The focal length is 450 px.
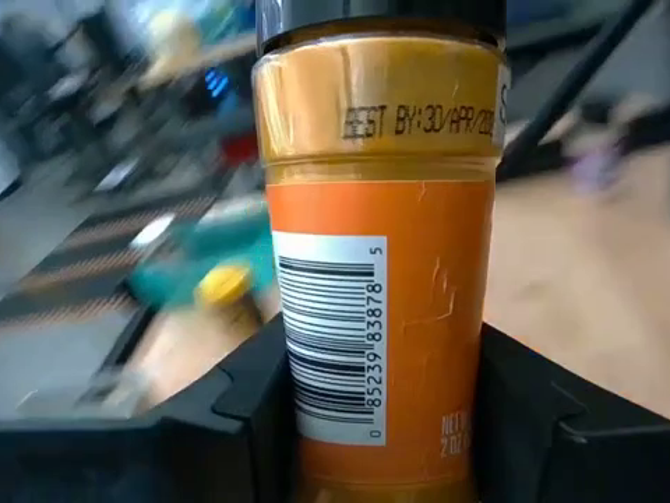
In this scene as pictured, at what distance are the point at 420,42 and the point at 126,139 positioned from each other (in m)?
4.558

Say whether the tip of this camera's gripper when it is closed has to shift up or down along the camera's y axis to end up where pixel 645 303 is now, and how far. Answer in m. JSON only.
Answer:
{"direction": "down", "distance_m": 0.024}

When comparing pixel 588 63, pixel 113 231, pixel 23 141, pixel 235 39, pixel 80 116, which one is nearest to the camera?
pixel 588 63

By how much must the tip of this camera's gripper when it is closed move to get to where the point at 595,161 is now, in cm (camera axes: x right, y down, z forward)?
(26.9, -11.7, 37.4)

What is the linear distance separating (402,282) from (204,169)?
2.504 m

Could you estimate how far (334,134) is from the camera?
65mm

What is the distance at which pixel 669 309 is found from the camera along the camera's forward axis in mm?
368

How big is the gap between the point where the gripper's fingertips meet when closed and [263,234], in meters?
0.588

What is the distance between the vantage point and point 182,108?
231.4 centimetres

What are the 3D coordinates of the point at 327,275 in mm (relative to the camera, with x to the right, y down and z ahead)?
(-1, 4, 69)

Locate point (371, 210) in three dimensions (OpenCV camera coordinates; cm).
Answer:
(0.5, -0.6, 6.6)

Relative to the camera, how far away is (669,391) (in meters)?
0.313

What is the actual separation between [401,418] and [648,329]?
37.6cm

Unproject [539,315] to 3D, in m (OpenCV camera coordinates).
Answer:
(0.184, 0.057, 0.407)

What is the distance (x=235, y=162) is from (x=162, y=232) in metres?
1.935

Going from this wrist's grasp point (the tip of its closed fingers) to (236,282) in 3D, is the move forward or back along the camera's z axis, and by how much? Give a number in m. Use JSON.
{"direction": "forward", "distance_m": 0.301}

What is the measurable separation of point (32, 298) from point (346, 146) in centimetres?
344.0

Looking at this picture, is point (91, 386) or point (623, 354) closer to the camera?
point (623, 354)

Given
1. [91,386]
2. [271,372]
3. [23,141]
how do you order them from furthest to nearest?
[23,141], [91,386], [271,372]

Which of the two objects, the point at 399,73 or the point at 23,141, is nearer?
the point at 399,73

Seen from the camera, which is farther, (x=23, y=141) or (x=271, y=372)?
(x=23, y=141)

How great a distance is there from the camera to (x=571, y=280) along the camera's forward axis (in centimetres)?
43.0

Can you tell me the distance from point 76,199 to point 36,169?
2.204 feet

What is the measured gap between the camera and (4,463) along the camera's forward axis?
35 mm

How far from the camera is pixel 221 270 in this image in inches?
16.91

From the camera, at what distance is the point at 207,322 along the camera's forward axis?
1.857ft

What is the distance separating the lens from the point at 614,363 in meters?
0.343
